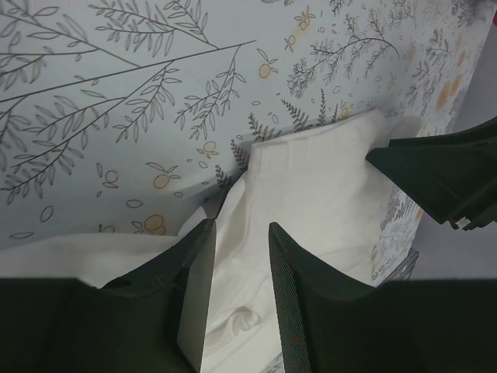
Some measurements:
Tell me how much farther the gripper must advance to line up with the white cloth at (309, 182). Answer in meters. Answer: 0.071 m
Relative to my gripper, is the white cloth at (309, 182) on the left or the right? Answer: right
